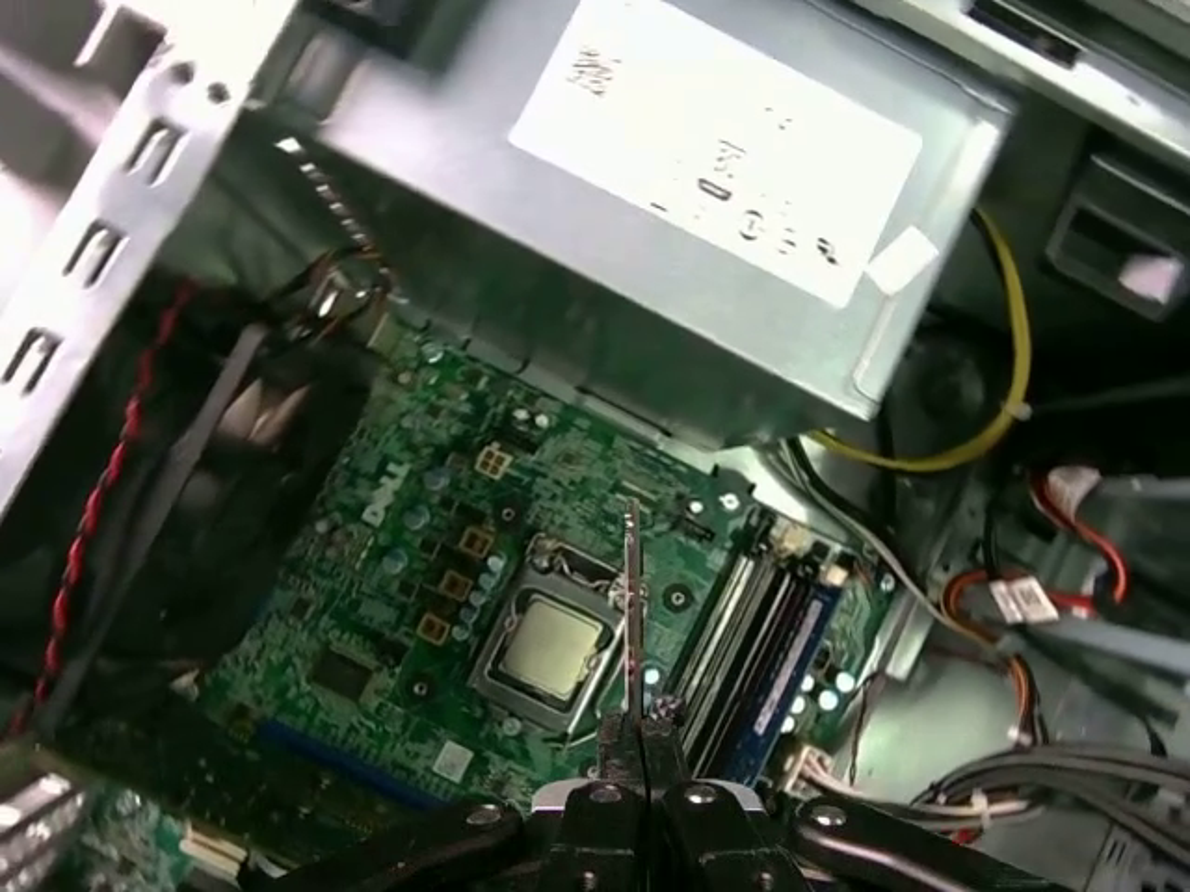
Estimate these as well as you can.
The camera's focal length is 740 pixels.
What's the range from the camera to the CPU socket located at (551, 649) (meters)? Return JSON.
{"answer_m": 0.283}
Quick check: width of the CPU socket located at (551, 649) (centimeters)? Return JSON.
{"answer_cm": 4.7}
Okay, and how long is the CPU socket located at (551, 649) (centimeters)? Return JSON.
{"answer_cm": 6.6}
